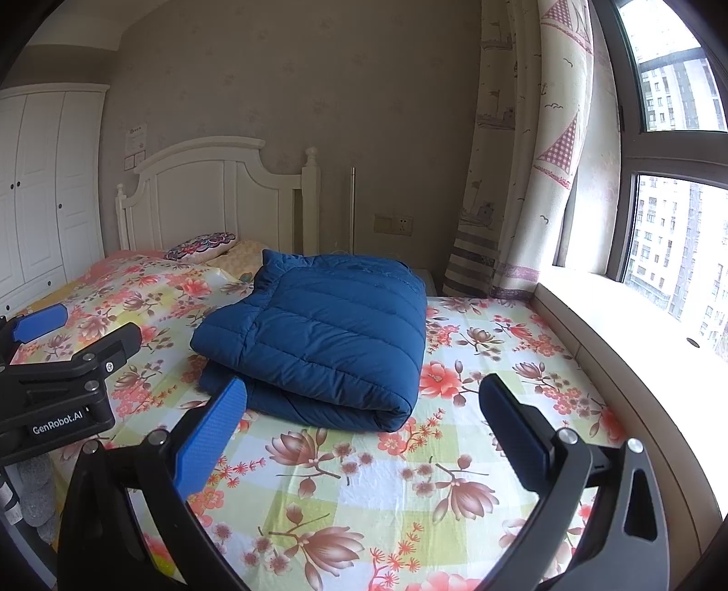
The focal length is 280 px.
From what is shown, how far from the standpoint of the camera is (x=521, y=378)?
371 millimetres

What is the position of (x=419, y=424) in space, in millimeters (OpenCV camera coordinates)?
(64, 150, 300)

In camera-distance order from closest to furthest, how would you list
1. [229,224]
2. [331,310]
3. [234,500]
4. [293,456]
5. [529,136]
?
1. [234,500]
2. [293,456]
3. [331,310]
4. [529,136]
5. [229,224]

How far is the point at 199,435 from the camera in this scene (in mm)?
70

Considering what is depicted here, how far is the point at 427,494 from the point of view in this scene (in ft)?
0.699

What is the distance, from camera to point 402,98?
3.422 feet

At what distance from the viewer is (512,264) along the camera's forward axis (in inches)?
22.66

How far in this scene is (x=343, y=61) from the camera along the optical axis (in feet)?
3.283

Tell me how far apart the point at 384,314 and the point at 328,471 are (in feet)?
0.610

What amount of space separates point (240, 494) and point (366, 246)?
1214 mm

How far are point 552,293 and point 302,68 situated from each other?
1.411 metres

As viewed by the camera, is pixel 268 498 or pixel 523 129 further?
pixel 523 129

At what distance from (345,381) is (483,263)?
2.696 ft

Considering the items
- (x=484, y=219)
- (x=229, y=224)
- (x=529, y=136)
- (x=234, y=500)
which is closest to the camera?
(x=234, y=500)

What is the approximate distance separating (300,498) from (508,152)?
104.7 centimetres

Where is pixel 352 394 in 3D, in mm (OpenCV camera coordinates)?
(-11, 95, 262)

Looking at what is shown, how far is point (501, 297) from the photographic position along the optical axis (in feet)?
2.018

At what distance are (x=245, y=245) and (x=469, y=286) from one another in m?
1.008

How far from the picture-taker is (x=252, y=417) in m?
0.293

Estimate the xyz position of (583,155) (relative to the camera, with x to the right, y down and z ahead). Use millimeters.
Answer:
(664, -427, 583)

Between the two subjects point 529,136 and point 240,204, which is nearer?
point 529,136

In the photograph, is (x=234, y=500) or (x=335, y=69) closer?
(x=234, y=500)

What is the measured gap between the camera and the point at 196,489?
0.059 m
